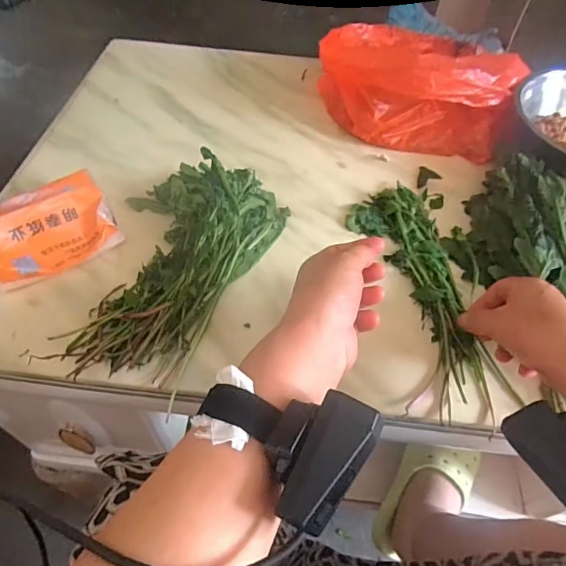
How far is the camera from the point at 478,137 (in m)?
0.60

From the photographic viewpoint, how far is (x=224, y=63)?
0.75 meters

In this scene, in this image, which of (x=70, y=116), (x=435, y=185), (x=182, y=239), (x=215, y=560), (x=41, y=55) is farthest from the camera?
(x=41, y=55)

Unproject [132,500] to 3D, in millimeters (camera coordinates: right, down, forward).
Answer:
(-80, 117, 234)

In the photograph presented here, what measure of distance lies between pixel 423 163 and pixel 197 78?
0.39 metres

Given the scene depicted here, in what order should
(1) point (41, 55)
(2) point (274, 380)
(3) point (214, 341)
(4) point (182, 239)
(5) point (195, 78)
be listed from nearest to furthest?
(2) point (274, 380) → (3) point (214, 341) → (4) point (182, 239) → (5) point (195, 78) → (1) point (41, 55)

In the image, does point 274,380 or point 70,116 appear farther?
point 70,116

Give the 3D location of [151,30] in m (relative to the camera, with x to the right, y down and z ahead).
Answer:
(-0.556, -1.068, 1.851)

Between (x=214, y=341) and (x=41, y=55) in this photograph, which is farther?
(x=41, y=55)

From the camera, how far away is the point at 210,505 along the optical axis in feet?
0.72

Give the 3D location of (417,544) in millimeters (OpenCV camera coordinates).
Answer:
(176, 343, 573)

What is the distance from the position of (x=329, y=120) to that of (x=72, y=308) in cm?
44.6

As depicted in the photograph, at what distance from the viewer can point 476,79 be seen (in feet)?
1.88

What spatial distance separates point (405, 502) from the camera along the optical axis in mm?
639

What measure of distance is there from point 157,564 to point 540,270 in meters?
0.43

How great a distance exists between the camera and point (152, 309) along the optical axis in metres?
0.42

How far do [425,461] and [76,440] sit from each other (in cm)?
48.9

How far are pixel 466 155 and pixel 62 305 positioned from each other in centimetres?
55.0

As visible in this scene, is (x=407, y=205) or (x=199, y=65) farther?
(x=199, y=65)

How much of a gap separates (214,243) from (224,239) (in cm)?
1.3

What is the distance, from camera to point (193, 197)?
483 mm

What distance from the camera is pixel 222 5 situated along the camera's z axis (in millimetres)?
1882

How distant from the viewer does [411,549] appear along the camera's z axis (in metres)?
0.58
